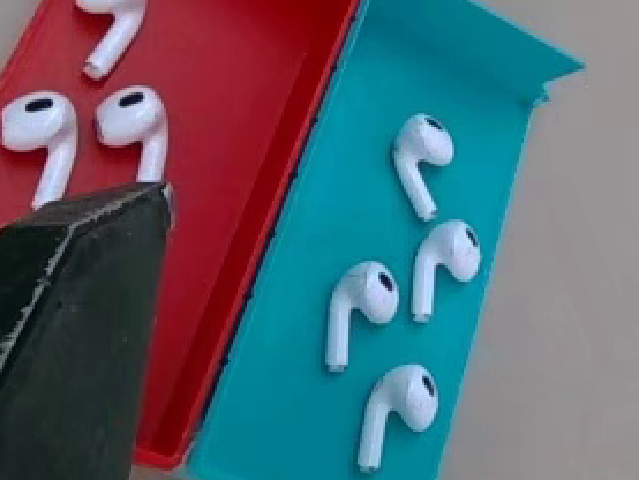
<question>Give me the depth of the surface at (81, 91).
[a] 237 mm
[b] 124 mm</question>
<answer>a</answer>
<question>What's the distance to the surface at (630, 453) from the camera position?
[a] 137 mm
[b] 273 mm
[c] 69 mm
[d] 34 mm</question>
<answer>b</answer>
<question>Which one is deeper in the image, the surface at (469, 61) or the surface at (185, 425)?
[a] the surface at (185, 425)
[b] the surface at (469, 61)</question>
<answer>b</answer>
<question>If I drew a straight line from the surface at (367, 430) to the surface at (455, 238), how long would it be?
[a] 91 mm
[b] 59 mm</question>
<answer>b</answer>
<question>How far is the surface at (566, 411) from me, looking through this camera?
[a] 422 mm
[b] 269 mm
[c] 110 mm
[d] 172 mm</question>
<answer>b</answer>
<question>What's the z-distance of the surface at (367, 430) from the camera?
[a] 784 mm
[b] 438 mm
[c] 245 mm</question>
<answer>c</answer>
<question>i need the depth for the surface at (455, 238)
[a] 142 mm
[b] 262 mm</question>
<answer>b</answer>
